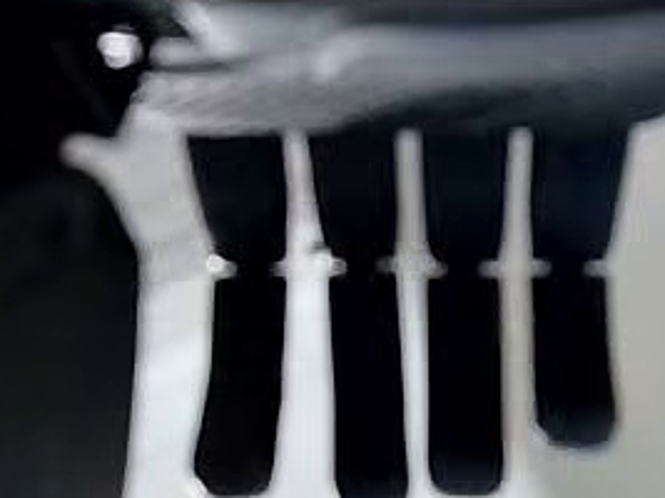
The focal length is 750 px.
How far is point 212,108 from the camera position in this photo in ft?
0.259

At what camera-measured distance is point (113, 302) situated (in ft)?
0.235

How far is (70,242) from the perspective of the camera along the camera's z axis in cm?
6.7

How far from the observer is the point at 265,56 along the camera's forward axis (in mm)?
68

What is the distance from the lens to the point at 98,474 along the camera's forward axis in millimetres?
75

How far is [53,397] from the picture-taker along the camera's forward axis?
0.225 feet

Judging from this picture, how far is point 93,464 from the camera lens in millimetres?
74

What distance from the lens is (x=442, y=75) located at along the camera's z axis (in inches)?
2.66

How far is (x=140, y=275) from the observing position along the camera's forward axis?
0.076 meters

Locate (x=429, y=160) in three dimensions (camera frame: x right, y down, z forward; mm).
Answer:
(13, -12, 100)

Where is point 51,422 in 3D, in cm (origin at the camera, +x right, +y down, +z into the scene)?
(-2.4, 1.5, 6.9)

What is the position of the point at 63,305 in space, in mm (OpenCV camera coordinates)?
(-22, 5, 68)
